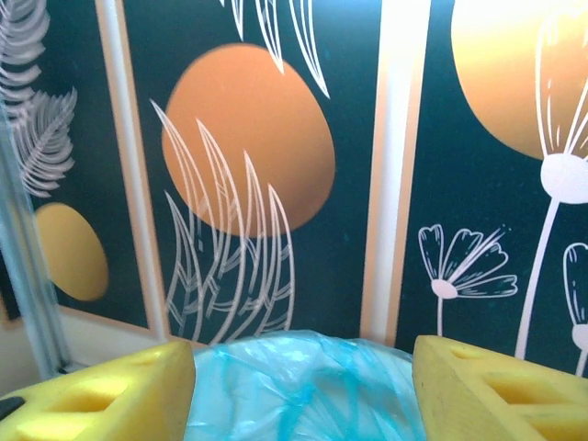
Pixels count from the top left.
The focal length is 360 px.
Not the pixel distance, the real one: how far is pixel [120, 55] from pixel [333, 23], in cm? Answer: 27.5 cm or so.
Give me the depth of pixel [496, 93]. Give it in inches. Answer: Around 12.9 in.
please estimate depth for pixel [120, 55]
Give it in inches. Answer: About 17.9 in from the camera.
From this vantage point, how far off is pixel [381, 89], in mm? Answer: Its depth is about 360 mm.
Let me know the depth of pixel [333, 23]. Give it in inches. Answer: Around 14.0 in.
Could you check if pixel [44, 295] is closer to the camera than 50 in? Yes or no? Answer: yes
